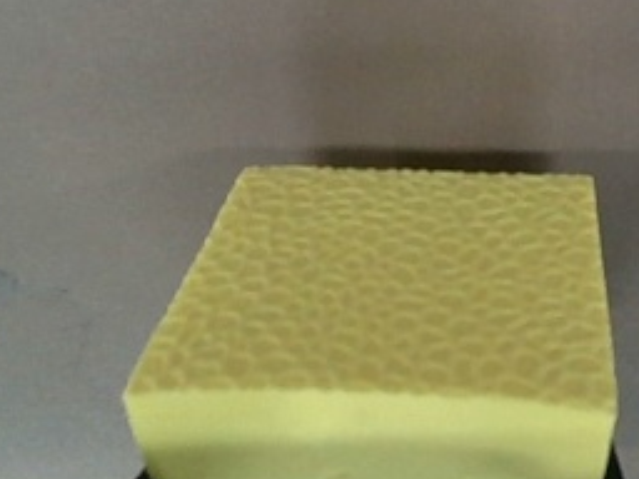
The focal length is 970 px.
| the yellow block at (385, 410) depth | 12 centimetres |
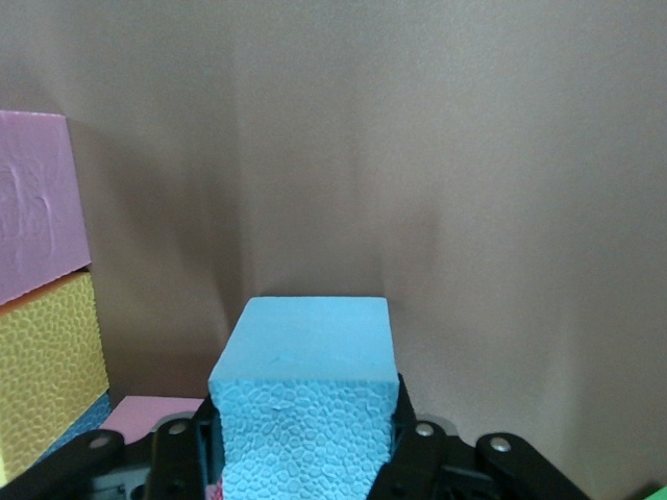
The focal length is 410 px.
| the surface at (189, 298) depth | 18 centimetres |
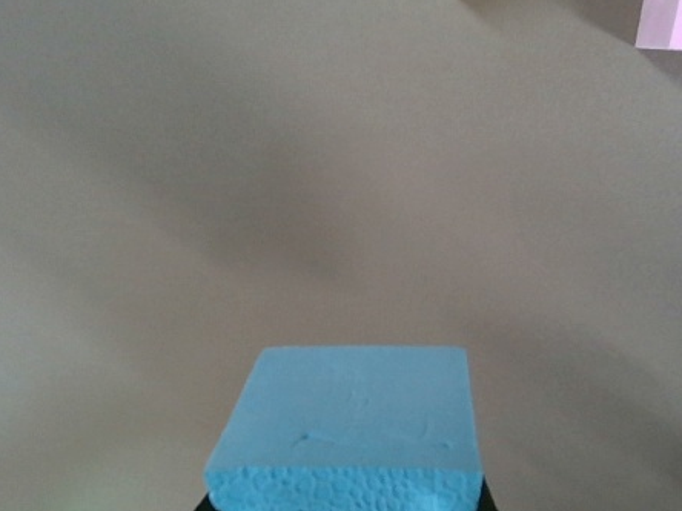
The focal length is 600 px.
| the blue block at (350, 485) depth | 12 centimetres |
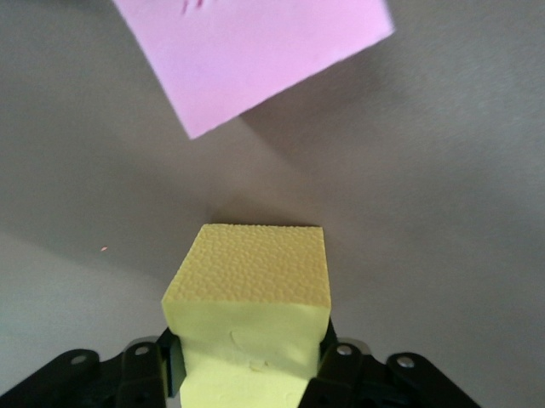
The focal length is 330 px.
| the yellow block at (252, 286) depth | 12 centimetres |
